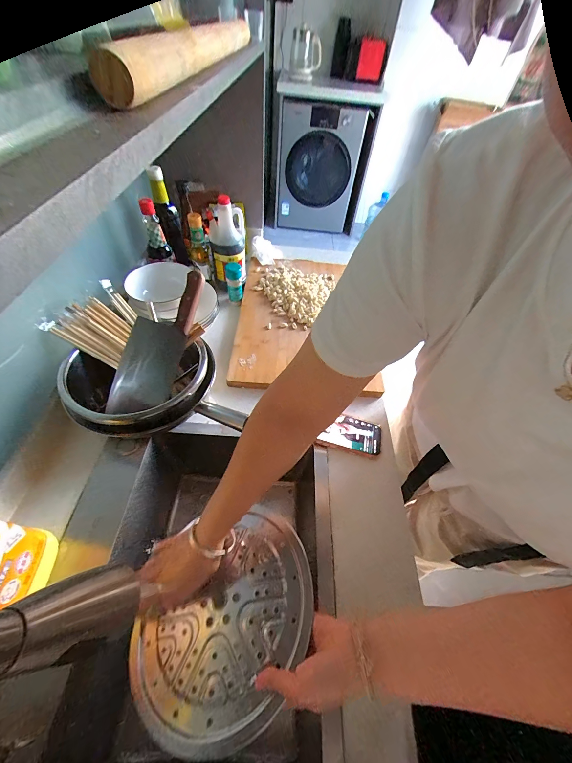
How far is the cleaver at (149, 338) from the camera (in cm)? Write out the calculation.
Endpoints: (189, 271), (142, 411)
Real size ≈ 27.4 cm
Apparent size = sqrt((189 - 142)^2 + (411 - 271)^2) = 148 px
Focal length ≈ 290 px
Depth = focal length * real size / apparent size = 290 * 27.4 / 148 = 53.7 cm
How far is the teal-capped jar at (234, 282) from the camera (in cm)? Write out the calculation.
Endpoints: (232, 261), (236, 302)
Real size ≈ 10.5 cm
Apparent size = sqrt((236 - 232)^2 + (302 - 261)^2) = 41 px
Depth = focal length * real size / apparent size = 290 * 10.5 / 41 = 74.3 cm
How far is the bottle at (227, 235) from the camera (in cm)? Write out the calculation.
Endpoints: (220, 194), (222, 287)
Real size ≈ 23.5 cm
Apparent size = sqrt((222 - 220)^2 + (287 - 194)^2) = 93 px
Depth = focal length * real size / apparent size = 290 * 23.5 / 93 = 73.3 cm
